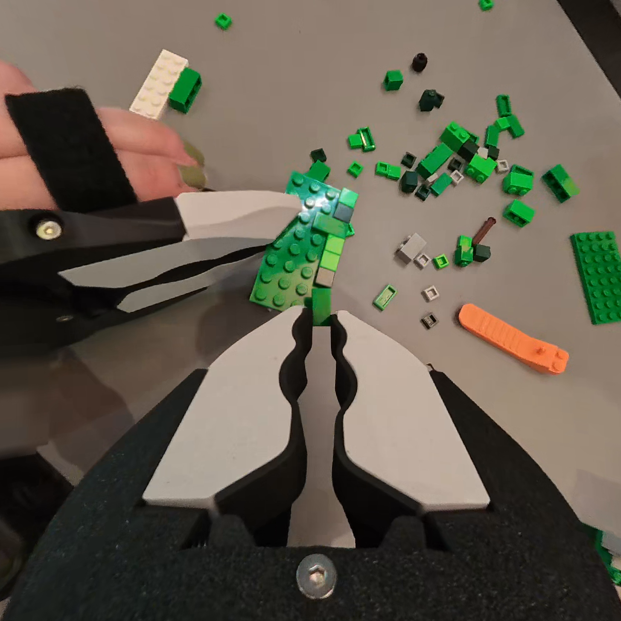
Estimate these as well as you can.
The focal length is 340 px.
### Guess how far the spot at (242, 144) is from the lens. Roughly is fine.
23 centimeters

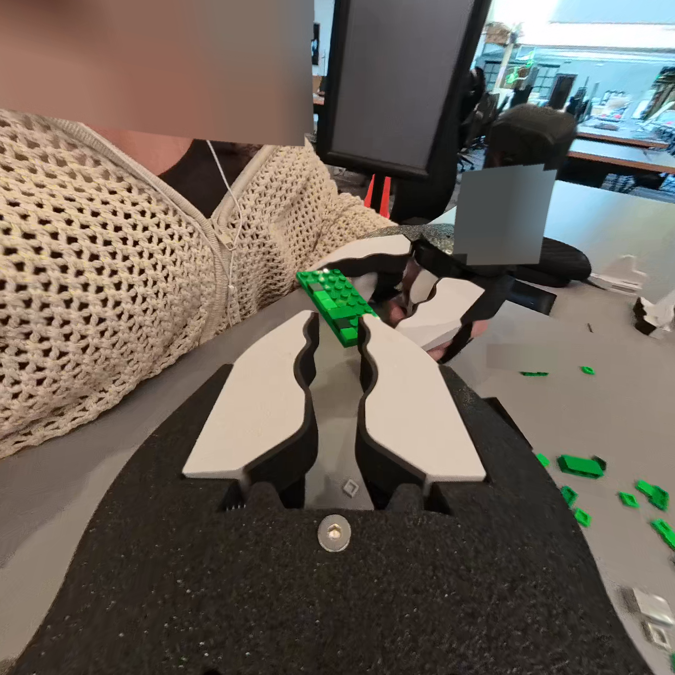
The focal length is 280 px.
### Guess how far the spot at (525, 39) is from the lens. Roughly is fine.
387 centimeters

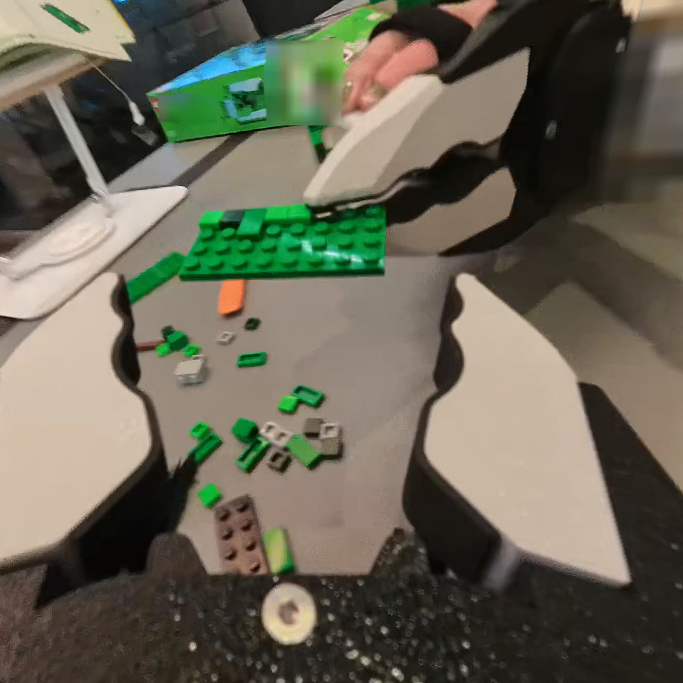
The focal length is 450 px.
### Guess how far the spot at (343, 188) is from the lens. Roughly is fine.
14 centimeters

